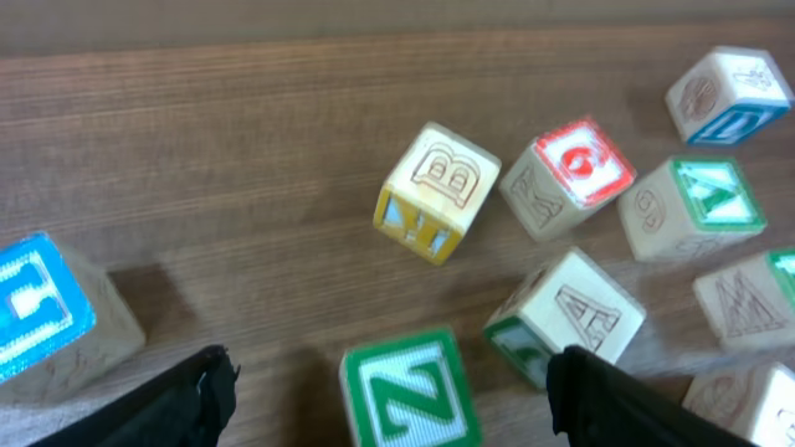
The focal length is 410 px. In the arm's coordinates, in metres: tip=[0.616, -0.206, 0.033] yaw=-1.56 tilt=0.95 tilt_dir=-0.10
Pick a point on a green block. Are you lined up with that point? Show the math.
Green block: pixel (509, 333)
Going straight down, the gripper lands at: (390, 371)
Error right in the image ≈ 0.038 m
Error up in the image ≈ 0.014 m
Image right, in the arm's axes = (cos(yaw), sin(yaw)) = (cos(-1.56), sin(-1.56)) = (0.011, -1.000)
Image up, in the arm's axes = (-sin(yaw), cos(yaw)) = (1.000, 0.011)
Move = error right × image right + error up × image up = 0.038 × (0.011, -1.000) + 0.014 × (1.000, 0.011) = (0.014, -0.038) m
New position = tip + move = (0.616, -0.206) + (0.014, -0.038) = (0.630, -0.244) m
Length of the move = √(0.014² + (-0.038)²) = 0.040 m
Lined up (within 0.02 m)? 0.040 ≥ 0.02, so no
